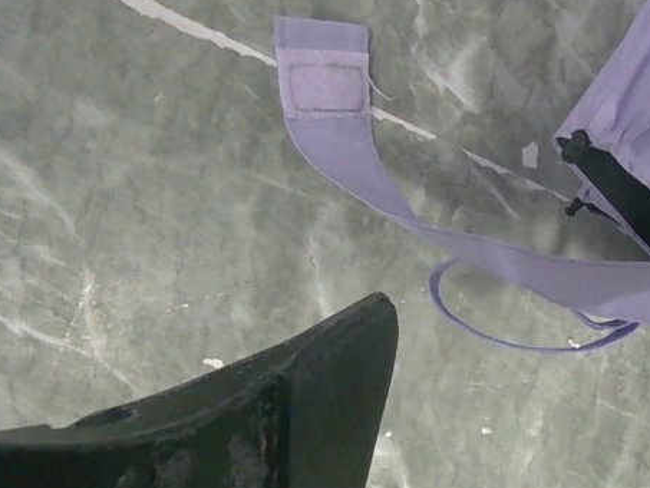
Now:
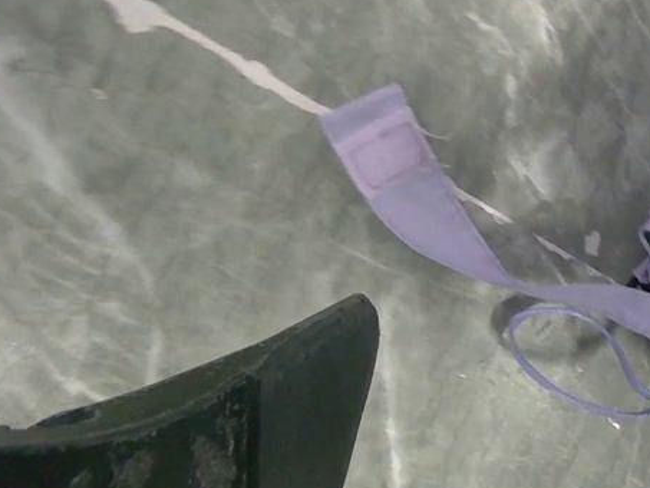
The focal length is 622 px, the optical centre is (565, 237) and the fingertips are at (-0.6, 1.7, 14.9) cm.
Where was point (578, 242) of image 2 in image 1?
[513, 155]
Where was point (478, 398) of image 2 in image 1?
[422, 324]
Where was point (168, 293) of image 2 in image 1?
[90, 233]
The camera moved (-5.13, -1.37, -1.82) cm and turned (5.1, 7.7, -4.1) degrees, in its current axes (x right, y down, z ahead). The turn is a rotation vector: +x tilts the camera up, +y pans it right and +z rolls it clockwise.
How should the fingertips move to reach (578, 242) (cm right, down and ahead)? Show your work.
Same point in image 1: (513, 155)
Lens distortion: small
With the camera's turn undone = (513, 155) rotated by (-5.1, -7.7, 4.1) degrees = (432, 203)
Disparity in x = 432 - 578 = -146 px
Pixels from centre = 432 - 565 = -133 px
Depth = (focal length * move right - pixels from centre * move ahead) / disparity = (622 * (-5.13) - (-133) * (-1.82)) / (-146) = (-3190.86 - 242.06) / (-146) = -3432.92 / (-146) = 23.5 cm
Right of the camera = (x - centre x) * depth / focal length = (578 - 565) * 23.5 / 622 = 0.5 cm
Down from the camera = (y - centre y) * depth / focal length = (242 - 237) * 23.5 / 622 = 0.2 cm
From the fingertips = (right, down, depth) - fingertips = (0.5, 0.2, 23.5) - (-0.6, 1.7, 14.9) = (1.1, -1.5, 8.6) cm
Between the fingers? no
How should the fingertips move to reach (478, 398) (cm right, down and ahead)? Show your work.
Same point in image 1: (422, 324)
Lens distortion: small
With the camera's turn undone = (422, 324) rotated by (-5.1, -7.7, 4.1) degrees = (319, 372)
Disparity in x = 319 - 478 = -159 px
Pixels from centre = 319 - 565 = -246 px
Depth = (focal length * move right - pixels from centre * move ahead) / disparity = (622 * (-5.13) - (-246) * (-1.82)) / (-159) = (-3190.86 - 447.72) / (-159) = -3638.58 / (-159) = 22.9 cm
Right of the camera = (x - centre x) * depth / focal length = (478 - 565) * 22.9 / 622 = -3.2 cm
Down from the camera = (y - centre y) * depth / focal length = (398 - 237) * 22.9 / 622 = 5.9 cm
From the fingertips = (right, down, depth) - fingertips = (-3.2, 5.9, 22.9) - (-0.6, 1.7, 14.9) = (-2.6, 4.2, 8.0) cm
Between the fingers? no
